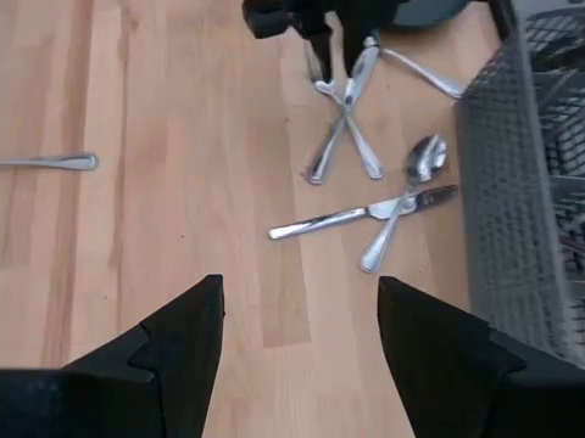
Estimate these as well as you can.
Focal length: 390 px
Give me the fingertip distance to the knife seen at (435, 196). (in inches) Just the number.
15.3
To grab the slim utensil handle seen at (316, 224), do I steer left or right?
right
how far till the fingertips are even with the slim utensil handle seen at (316, 224)
(in inches) Just the number.
12.0
